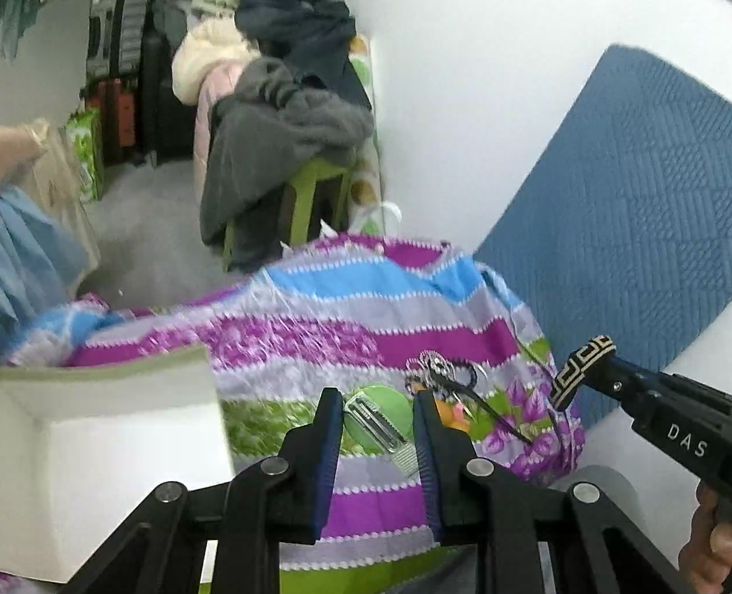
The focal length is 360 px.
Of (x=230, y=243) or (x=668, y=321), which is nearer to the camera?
(x=668, y=321)

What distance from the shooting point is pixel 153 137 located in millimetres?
1231

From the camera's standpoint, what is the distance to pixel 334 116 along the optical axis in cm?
68.5

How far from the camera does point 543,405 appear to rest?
414mm

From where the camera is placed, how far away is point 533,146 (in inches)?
19.83

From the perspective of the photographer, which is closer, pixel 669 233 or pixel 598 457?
pixel 669 233

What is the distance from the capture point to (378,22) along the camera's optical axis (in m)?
0.851

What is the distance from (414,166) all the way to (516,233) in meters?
0.406

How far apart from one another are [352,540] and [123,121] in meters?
1.695

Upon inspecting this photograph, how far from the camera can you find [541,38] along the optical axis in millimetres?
423

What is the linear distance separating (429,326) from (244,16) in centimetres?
104.7

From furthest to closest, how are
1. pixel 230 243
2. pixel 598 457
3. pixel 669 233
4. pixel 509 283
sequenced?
1. pixel 230 243
2. pixel 509 283
3. pixel 598 457
4. pixel 669 233

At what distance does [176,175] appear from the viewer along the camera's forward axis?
4.365ft

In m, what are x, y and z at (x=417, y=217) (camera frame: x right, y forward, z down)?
(0.126, 0.863, -0.198)

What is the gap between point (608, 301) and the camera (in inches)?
15.38

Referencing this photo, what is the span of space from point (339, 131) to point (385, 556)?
2.377ft

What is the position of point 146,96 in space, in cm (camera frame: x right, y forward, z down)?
(-90.2, 107.5, -82.4)

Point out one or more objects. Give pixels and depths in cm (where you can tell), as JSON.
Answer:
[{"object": "open white box", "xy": [97, 456], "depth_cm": 25.2}, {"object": "black-and-cream patterned bangle", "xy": [581, 375]}, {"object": "round green hair clip", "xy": [374, 420], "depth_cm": 11.7}, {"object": "striped floral cloth", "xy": [327, 341], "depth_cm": 43.1}]
